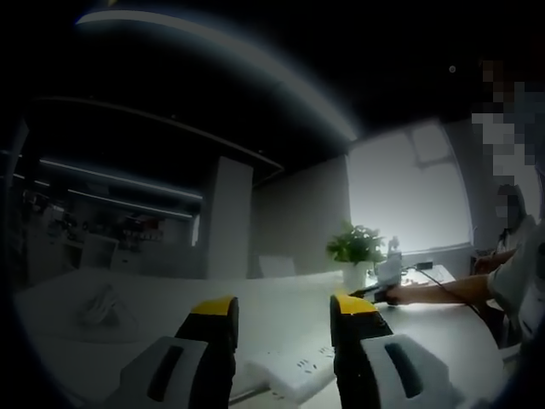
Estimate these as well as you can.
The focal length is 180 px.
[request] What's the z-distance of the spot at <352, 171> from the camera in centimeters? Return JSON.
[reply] {"estimate_cm": 250.5}
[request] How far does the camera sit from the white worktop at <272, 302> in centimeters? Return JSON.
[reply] {"estimate_cm": 55.2}
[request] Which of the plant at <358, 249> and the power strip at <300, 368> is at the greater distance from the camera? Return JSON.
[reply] {"estimate": "plant"}
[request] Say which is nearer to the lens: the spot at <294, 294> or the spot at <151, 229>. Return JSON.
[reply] {"estimate": "spot at <294, 294>"}
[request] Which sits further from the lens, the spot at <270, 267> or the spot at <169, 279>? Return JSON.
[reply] {"estimate": "spot at <270, 267>"}
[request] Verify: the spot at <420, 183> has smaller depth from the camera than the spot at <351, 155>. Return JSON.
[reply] {"estimate": true}
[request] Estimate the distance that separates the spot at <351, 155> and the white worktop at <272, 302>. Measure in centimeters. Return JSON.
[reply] {"estimate_cm": 261.7}
